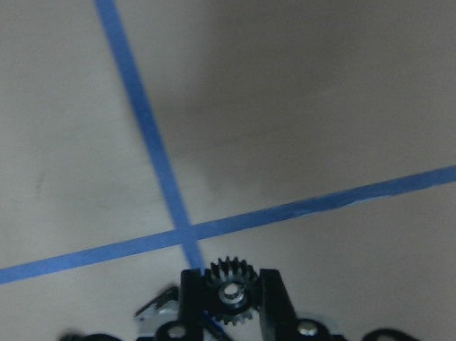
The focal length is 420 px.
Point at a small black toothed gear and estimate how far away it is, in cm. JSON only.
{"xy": [229, 278], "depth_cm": 15.4}
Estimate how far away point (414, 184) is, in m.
0.237
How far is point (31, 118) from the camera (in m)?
0.223
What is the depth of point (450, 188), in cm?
23.8
